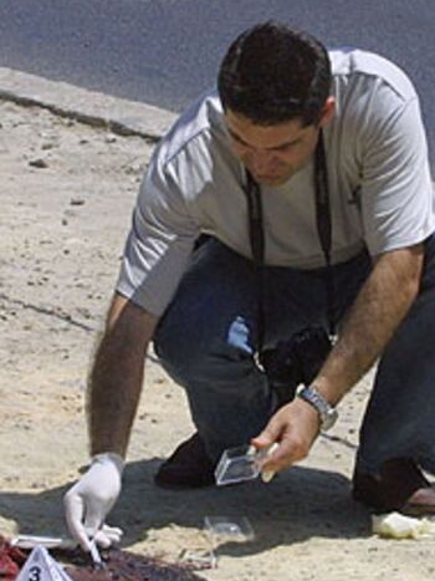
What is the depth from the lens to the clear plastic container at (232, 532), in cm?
961.3
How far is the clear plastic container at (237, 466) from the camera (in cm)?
930.5
